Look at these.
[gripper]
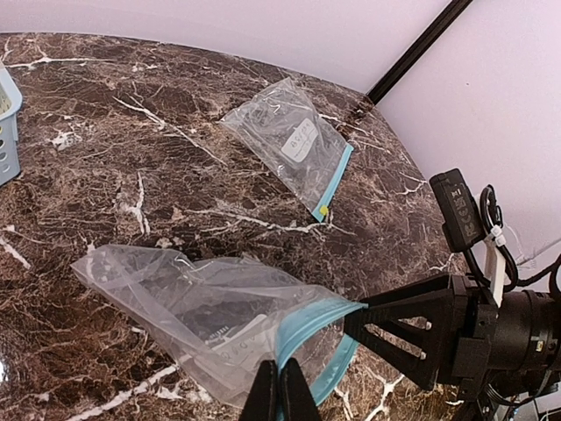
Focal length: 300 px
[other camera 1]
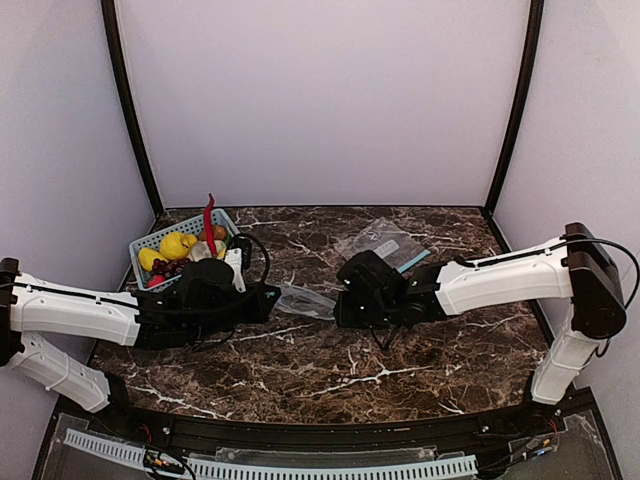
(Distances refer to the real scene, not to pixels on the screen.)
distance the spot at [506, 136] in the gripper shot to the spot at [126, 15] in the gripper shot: 813 mm.
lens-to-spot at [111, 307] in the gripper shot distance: 206 mm.
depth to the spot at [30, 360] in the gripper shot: 149 mm.
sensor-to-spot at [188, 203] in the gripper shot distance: 296 mm.
